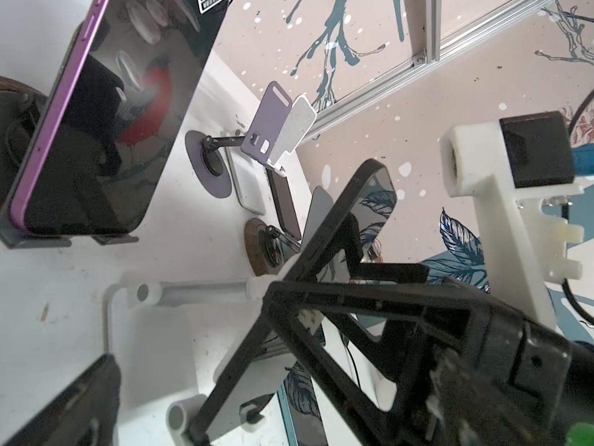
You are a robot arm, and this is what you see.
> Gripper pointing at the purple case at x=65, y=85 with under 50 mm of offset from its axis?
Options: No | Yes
No
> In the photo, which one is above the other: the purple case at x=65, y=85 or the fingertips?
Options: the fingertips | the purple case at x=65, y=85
the purple case at x=65, y=85
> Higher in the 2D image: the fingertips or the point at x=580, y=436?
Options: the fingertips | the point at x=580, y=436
the fingertips
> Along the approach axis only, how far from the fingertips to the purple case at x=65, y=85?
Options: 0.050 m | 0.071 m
0.071 m
